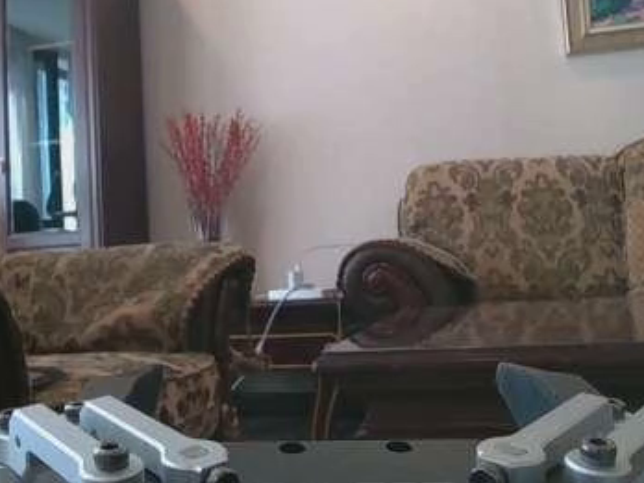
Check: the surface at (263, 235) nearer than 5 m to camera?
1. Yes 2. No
1
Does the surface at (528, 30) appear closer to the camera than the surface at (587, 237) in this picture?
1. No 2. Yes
1
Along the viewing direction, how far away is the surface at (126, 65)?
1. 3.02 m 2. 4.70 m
1
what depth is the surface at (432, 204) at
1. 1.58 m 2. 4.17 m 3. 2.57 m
3
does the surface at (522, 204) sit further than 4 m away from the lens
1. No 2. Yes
1
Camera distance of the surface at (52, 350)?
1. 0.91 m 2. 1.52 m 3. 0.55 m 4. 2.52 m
2
